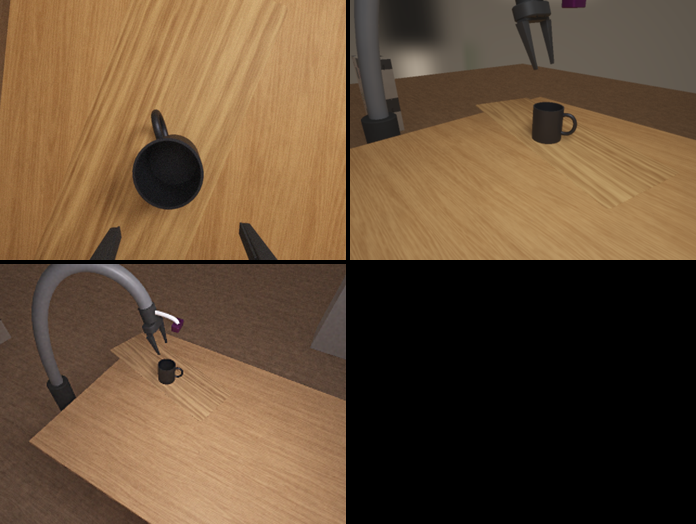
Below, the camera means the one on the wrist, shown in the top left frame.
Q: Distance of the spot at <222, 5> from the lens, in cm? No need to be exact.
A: 29 cm.
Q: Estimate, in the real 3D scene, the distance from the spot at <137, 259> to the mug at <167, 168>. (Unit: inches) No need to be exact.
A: 6 in.
